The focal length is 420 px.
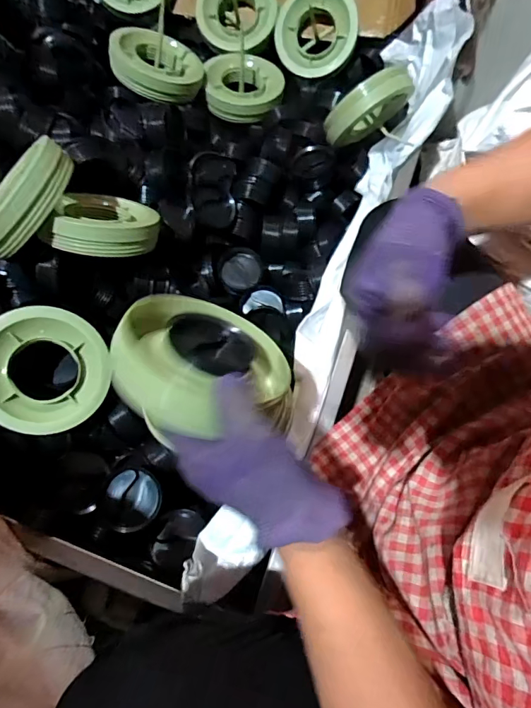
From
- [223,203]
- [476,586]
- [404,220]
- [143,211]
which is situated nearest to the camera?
[476,586]

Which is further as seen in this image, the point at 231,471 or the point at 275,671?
the point at 275,671

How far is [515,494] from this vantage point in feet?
0.70

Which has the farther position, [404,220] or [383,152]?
[383,152]

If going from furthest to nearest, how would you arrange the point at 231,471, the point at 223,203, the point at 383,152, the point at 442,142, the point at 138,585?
the point at 442,142 → the point at 383,152 → the point at 223,203 → the point at 138,585 → the point at 231,471

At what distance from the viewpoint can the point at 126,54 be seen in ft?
2.07

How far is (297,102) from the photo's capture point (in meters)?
0.71

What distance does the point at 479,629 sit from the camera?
209mm

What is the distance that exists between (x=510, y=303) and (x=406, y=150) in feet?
1.10

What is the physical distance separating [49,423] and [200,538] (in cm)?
20.2

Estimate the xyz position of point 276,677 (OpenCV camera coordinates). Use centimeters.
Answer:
(0.9, 26.1, 32.5)

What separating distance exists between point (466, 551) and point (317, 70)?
2.533 feet

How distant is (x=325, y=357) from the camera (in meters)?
0.51

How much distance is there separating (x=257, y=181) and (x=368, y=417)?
1.312ft

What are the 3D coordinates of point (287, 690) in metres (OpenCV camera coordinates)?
(0.017, 0.264, 0.316)

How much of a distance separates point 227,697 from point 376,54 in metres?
0.91

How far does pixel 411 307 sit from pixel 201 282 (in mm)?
396

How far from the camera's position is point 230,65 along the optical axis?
2.349 feet

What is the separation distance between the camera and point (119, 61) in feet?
2.05

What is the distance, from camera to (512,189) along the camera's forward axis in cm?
29.9

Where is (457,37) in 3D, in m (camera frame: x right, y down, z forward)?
(0.278, -0.454, 0.640)

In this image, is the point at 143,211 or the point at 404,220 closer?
the point at 404,220

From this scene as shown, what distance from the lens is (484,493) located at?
30.6 cm
